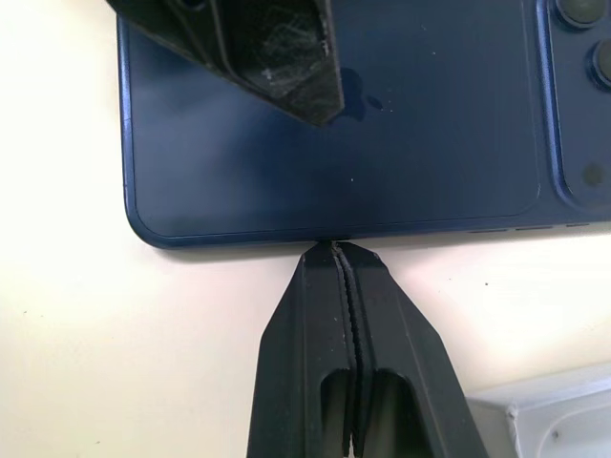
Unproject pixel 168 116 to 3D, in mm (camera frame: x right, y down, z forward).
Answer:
(-31, -26, 88)

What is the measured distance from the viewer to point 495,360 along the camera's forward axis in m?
0.11

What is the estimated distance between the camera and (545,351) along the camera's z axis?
0.11 m

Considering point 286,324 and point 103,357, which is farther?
point 103,357

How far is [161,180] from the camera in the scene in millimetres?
87

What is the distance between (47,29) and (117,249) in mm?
63

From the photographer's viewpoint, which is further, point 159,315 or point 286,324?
point 159,315

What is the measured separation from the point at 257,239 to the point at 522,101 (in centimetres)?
8.1

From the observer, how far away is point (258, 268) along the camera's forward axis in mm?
99

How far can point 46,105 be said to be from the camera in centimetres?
9.9

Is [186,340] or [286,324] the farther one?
[186,340]

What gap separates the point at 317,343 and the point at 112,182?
72 millimetres

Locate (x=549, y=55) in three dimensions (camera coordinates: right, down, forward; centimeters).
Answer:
(7.2, -5.0, 10.8)

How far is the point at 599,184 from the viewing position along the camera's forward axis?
10.1 centimetres

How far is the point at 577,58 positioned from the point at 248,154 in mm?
100

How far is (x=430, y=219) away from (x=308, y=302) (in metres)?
0.04

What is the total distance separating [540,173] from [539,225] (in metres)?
0.01

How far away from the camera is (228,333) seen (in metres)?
0.10

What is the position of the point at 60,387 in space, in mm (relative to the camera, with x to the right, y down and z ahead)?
(-61, 41, 95)

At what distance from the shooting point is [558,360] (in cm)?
11.0

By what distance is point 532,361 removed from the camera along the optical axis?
109 mm
